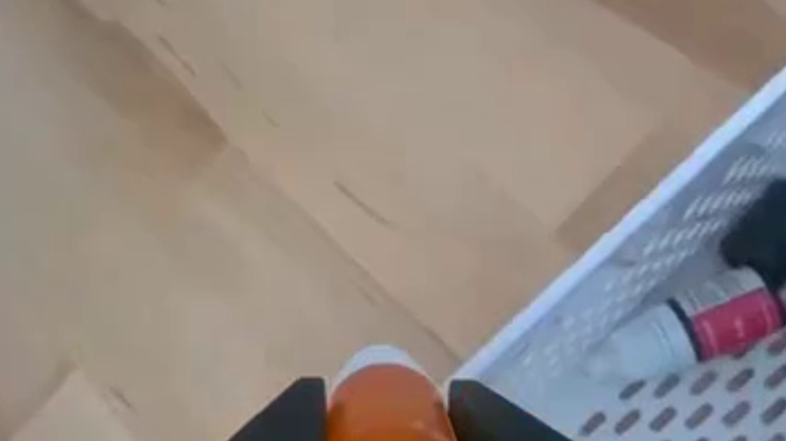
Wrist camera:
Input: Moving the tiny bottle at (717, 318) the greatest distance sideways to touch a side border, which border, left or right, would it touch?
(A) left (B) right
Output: (A) left
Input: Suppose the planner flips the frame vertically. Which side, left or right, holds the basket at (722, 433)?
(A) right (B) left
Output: (A) right
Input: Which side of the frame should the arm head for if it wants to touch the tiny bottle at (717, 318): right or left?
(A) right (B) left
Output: (A) right
